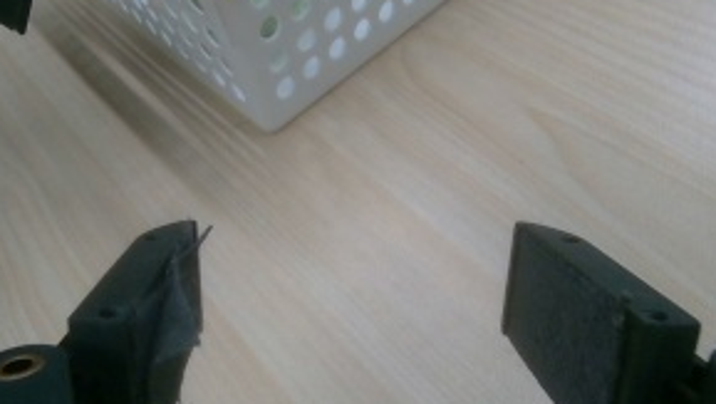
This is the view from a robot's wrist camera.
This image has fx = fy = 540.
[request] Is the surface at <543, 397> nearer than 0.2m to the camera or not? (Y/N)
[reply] Y
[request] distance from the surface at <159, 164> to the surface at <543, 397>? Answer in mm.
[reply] 182mm
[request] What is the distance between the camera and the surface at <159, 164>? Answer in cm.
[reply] 24.1cm
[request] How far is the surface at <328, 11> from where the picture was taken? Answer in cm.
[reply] 21.6cm
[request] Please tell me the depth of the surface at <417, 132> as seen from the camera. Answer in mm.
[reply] 234mm
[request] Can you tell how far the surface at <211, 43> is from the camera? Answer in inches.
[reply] 8.2in
